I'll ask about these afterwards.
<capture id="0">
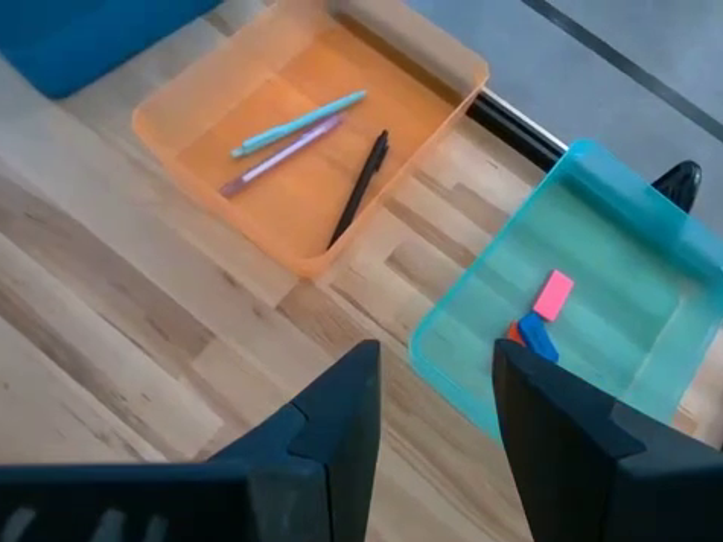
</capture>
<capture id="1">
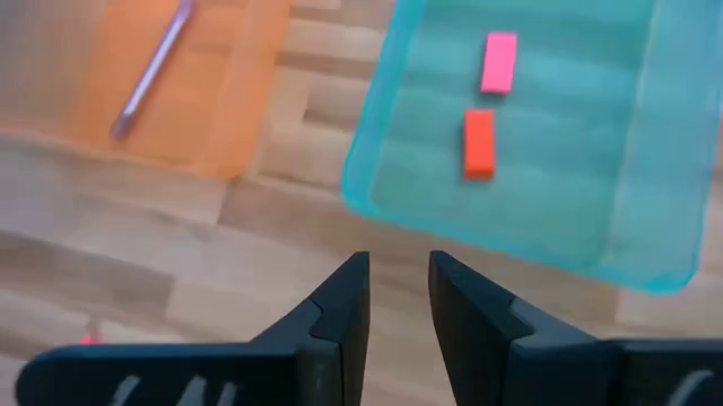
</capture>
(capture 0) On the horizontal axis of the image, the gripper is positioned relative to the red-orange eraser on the left.
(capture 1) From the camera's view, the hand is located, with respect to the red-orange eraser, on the left.
